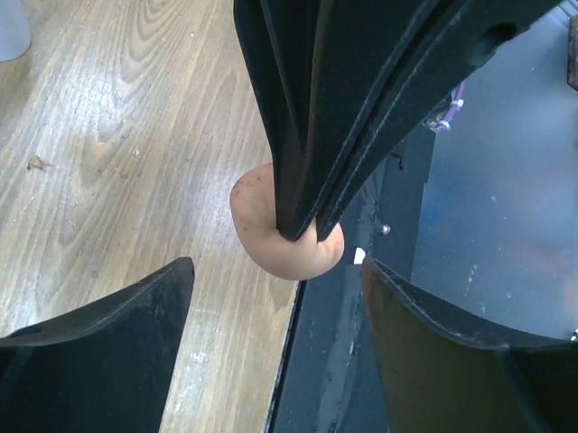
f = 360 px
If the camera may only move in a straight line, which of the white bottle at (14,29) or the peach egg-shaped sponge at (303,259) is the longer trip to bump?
the white bottle
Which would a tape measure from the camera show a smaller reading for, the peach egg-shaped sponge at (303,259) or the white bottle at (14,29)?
the peach egg-shaped sponge
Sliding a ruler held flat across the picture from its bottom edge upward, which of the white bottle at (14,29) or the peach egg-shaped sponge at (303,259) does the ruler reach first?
the peach egg-shaped sponge
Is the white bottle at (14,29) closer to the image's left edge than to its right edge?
yes
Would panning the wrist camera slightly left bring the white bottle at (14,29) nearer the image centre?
yes
